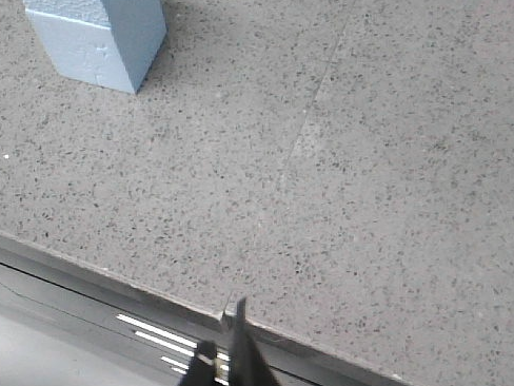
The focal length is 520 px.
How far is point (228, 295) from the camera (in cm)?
29.6
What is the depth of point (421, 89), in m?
0.34
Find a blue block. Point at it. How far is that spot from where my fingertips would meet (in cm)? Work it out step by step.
Where the fingertips would meet: at (230, 380), depth ≈ 11.7 cm
Blue block: at (101, 41), depth ≈ 31.8 cm
Forward = object depth − fingertip depth = 31.8 − 11.7 = 20.1 cm
Right of the fingertips ≈ -7.3 cm
Down from the fingertips ≈ -15.1 cm
Distance = √(forward² + right² + down²) = √(20.1² + (-7.3)² + (-15.1)²) = 26.2 cm
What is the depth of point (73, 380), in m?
0.95
